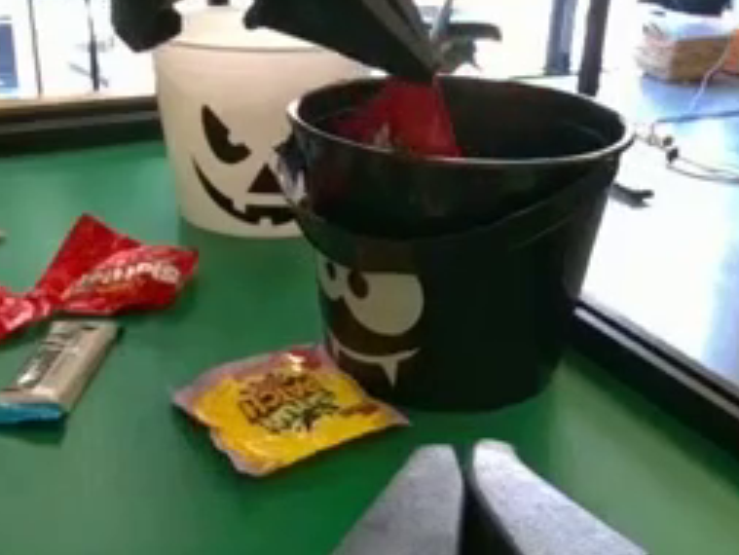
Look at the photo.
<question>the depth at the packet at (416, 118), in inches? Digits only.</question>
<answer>16.2</answer>
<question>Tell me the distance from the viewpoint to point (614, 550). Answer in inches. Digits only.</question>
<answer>3.0</answer>
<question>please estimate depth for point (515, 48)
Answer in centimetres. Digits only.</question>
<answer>436.1</answer>
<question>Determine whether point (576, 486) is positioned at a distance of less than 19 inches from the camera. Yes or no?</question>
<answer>yes</answer>
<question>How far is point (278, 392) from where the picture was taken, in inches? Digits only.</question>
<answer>15.7</answer>
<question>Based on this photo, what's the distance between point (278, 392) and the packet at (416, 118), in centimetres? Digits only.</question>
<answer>13.1</answer>
